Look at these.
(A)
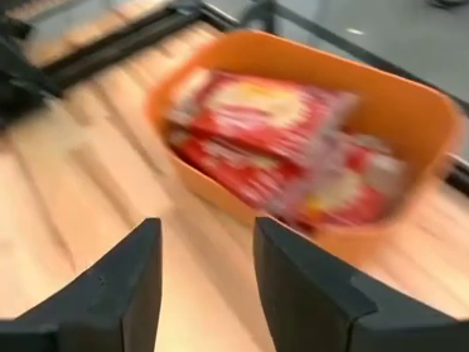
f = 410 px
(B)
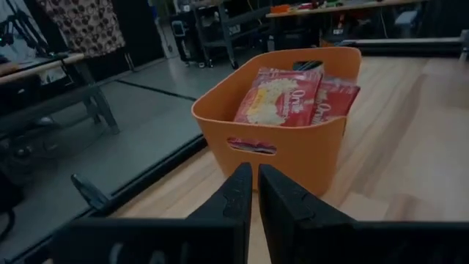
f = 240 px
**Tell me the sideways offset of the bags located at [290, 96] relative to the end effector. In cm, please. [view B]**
Close to 6.1 cm right.

